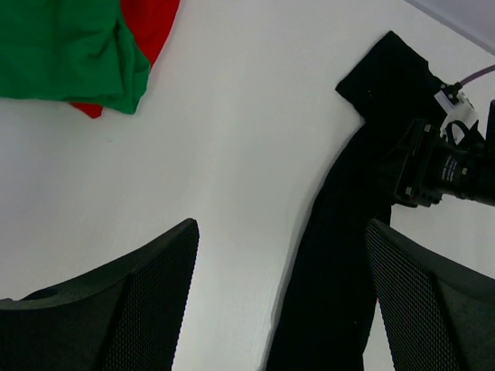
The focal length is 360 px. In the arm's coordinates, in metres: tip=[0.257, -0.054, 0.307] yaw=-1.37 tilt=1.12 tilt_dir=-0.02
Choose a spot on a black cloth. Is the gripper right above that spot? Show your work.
Black cloth: pixel (321, 337)
Spot straight below the gripper: (179, 247)
Offset right in the image ~ 0.182 m
Offset up in the image ~ -0.114 m
Image right, in the arm's axes = (cos(yaw), sin(yaw)) = (cos(-1.37), sin(-1.37)) = (0.199, -0.980)
Image up, in the arm's axes = (-sin(yaw), cos(yaw)) = (0.980, 0.199)
Move = offset right * image right + offset up * image up = 0.182 * (0.199, -0.980) + (-0.114) * (0.980, 0.199) = (-0.076, -0.201) m
New position = tip + move = (0.257, -0.054) + (-0.076, -0.201) = (0.181, -0.255) m
Length of the move = sqrt((-0.076)**2 + (-0.201)**2) = 0.215 m
Lined up (within 0.02 m)? 0.215 >= 0.02, so no
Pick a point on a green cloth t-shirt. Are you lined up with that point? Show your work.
Green cloth t-shirt: pixel (68, 49)
Spot straight below the gripper: (179, 247)
Offset right in the image ~ -0.124 m
Offset up in the image ~ 0.187 m
Image right, in the arm's axes = (cos(yaw), sin(yaw)) = (cos(-1.37), sin(-1.37)) = (0.199, -0.980)
Image up, in the arm's axes = (-sin(yaw), cos(yaw)) = (0.980, 0.199)
Move = offset right * image right + offset up * image up = -0.124 * (0.199, -0.980) + 0.187 * (0.980, 0.199) = (0.159, 0.159) m
New position = tip + move = (0.257, -0.054) + (0.159, 0.159) = (0.416, 0.105) m
Length of the move = sqrt(0.159**2 + 0.159**2) = 0.225 m
Lined up (within 0.02 m)? 0.225 >= 0.02, so no
